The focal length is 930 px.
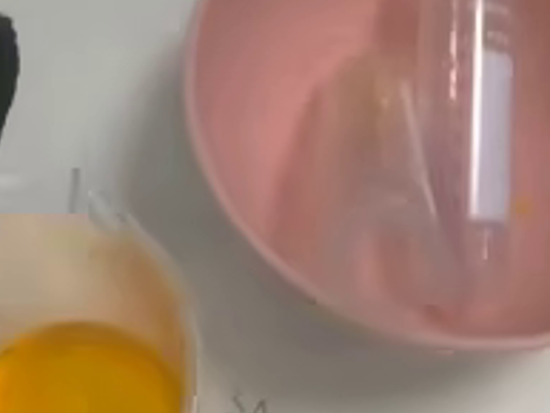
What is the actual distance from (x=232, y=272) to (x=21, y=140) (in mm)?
86

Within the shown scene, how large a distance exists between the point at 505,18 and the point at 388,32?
0.042 meters

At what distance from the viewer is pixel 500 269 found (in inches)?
11.59

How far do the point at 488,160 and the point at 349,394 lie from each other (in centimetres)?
8.2

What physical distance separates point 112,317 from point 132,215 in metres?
0.035

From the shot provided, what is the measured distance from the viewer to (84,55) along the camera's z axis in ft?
1.074

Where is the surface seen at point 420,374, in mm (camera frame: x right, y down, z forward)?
(44, 50, 289)

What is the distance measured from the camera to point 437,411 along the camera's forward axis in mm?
285

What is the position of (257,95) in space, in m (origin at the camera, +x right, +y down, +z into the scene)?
(-0.005, -0.034, 0.284)

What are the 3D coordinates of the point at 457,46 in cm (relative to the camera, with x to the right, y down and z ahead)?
(5.7, -5.0, 28.9)

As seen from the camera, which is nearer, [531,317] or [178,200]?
[531,317]

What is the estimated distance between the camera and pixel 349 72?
0.312 m

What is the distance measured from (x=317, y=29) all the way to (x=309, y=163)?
44 millimetres

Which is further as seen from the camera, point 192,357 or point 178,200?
point 178,200

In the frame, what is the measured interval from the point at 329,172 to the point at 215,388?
0.077 m

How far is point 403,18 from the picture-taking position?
311 millimetres

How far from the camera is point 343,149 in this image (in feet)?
1.007

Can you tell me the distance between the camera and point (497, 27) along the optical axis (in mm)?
285

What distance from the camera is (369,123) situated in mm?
311

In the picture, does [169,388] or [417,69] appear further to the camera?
[417,69]

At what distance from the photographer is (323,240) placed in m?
0.296
